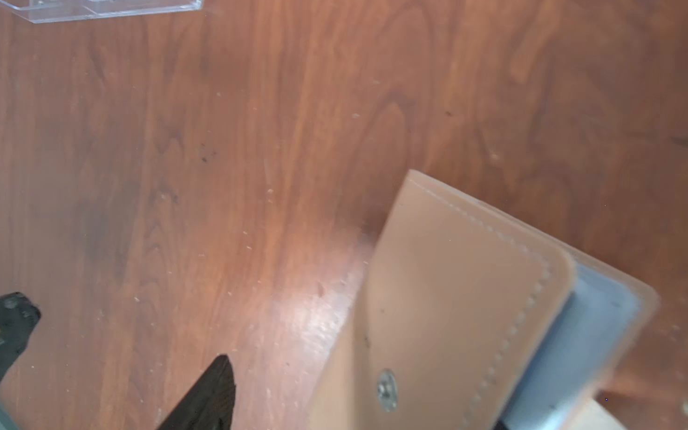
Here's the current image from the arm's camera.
1. Find the real distance, not the image one, between the spot at pixel (220, 328) and the spot at pixel (637, 68).
About 21.5 centimeters.
2. How do the spot at pixel (68, 80) and the spot at pixel (220, 328) compare, which is closer to the camera?
The spot at pixel (220, 328).
3. depth check: the spot at pixel (341, 237) vs the spot at pixel (449, 160), which is farther
The spot at pixel (341, 237).
4. From where the camera stands, is the spot at pixel (266, 107) or the spot at pixel (637, 68) closer?
The spot at pixel (637, 68).
5. Distance from the spot at pixel (297, 75) to the spot at pixel (68, 80)?
About 21.2 centimeters.
6. Along the viewing direction, how far away is the spot at pixel (297, 75)?
About 15.0 centimeters.
